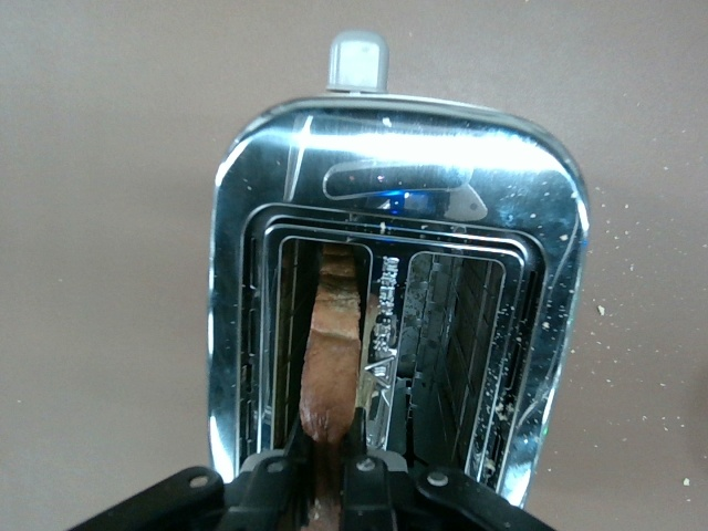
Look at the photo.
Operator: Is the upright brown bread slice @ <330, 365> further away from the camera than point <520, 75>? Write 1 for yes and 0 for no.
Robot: 0
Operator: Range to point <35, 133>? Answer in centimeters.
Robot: 35.7 centimeters.
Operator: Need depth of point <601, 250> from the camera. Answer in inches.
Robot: 13.2 inches.
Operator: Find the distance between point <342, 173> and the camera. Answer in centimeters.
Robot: 15.9 centimeters.
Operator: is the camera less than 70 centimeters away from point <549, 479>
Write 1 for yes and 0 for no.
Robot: 1
